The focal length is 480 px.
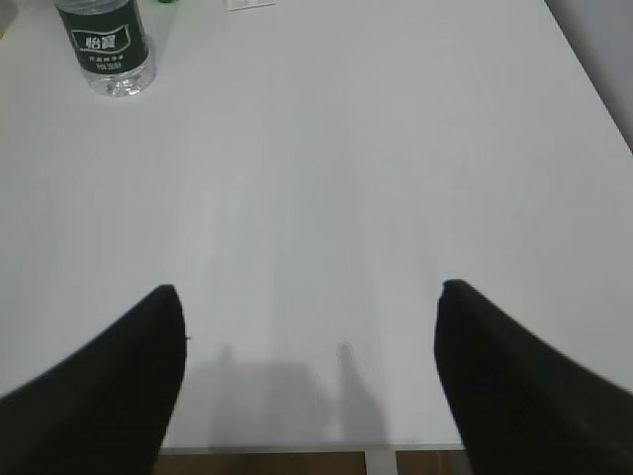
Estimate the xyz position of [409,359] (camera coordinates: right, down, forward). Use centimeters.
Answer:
(5.2, 8.0, 27.8)

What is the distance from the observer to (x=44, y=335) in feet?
0.929

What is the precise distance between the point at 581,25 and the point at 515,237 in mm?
283

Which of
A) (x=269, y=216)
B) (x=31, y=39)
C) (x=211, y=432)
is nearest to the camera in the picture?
(x=211, y=432)

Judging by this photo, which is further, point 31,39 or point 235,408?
point 31,39

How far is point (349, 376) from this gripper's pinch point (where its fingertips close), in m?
0.164

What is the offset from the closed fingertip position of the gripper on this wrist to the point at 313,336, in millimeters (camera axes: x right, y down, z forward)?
(-2, 44, 164)

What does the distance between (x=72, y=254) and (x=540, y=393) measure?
30.8 cm

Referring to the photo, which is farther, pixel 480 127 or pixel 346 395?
pixel 480 127

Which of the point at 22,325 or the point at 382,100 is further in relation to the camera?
the point at 382,100

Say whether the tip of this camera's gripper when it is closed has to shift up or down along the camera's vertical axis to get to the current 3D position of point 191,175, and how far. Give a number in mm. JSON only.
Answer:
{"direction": "up", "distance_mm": 57}

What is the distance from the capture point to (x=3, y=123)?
1.264 feet

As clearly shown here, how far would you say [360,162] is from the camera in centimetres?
36.2

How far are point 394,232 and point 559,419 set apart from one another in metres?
0.262

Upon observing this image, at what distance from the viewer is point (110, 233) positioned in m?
0.324

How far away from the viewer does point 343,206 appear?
0.338 meters

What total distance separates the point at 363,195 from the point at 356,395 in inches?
5.43

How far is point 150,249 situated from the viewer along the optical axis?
0.317 metres

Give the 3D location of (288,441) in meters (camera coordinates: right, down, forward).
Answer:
(-0.016, 0.115, 0.252)

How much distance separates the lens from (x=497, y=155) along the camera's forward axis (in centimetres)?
37.1

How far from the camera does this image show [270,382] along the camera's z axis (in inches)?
10.61

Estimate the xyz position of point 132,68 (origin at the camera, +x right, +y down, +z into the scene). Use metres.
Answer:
(-0.148, -0.119, 0.386)

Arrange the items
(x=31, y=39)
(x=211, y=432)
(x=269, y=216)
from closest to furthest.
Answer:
(x=211, y=432) < (x=269, y=216) < (x=31, y=39)

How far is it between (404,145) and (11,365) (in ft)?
0.961

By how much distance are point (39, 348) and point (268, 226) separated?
0.151 metres

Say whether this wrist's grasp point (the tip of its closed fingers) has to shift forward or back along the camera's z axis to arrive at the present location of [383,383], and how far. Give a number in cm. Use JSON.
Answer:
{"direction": "forward", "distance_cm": 15.0}

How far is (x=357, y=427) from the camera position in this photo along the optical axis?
0.257m
